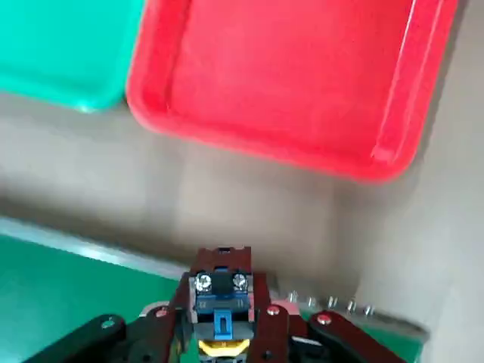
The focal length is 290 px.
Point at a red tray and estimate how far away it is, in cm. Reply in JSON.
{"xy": [320, 85], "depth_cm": 28.3}
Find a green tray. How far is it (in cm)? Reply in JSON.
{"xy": [66, 49], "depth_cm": 29.8}
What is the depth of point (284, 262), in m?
0.29
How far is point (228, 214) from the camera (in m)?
0.29
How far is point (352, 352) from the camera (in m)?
0.09
